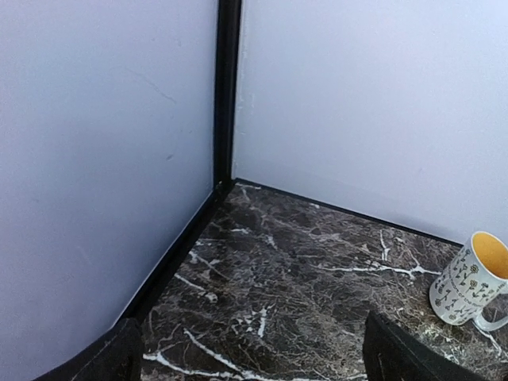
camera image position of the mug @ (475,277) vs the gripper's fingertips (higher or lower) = higher
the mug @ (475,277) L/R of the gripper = right
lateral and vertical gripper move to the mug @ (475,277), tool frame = 27.6 cm to the right and 10.7 cm down
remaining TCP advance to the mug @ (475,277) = 11.7 cm
